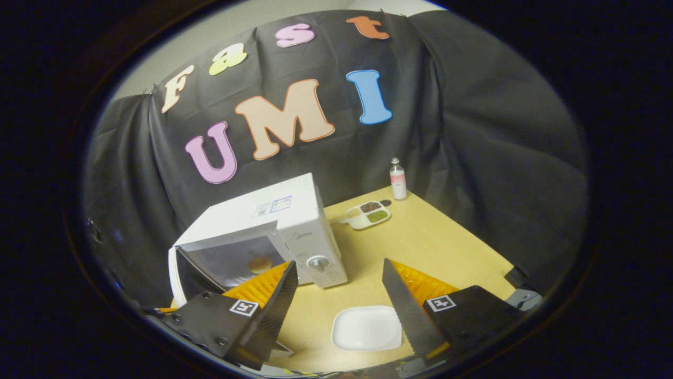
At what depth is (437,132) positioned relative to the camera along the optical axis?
68.6 centimetres

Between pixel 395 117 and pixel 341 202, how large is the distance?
0.522 metres

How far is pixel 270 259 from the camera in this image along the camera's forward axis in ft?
1.455

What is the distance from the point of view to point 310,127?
62.7 centimetres

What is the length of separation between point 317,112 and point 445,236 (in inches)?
26.78

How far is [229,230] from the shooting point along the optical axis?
0.947ft

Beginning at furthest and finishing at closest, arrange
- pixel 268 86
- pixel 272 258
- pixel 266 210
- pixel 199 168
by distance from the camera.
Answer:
pixel 199 168
pixel 268 86
pixel 272 258
pixel 266 210

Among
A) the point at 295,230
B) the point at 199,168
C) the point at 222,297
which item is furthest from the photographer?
the point at 199,168

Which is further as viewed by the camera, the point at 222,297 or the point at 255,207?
the point at 255,207

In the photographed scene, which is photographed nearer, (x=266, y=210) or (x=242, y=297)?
(x=242, y=297)

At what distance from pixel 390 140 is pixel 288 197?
1.824 feet

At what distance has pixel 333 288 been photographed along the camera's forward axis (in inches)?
14.53

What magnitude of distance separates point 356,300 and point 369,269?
109 millimetres

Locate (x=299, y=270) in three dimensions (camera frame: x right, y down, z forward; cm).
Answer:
(-9.1, 20.9, 35.8)

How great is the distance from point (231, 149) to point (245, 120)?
0.524 feet

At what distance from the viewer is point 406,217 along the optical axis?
1.809ft

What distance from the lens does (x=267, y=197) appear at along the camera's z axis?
1.348 ft

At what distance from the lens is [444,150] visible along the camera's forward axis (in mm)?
720

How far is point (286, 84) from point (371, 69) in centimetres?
38.1

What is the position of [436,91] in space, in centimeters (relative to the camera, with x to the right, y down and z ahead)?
(49.4, -57.6, 56.9)

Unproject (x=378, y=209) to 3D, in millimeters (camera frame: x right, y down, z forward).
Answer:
(160, 69, 637)

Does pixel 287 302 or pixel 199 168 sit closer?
pixel 287 302

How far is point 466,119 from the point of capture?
1.689 ft
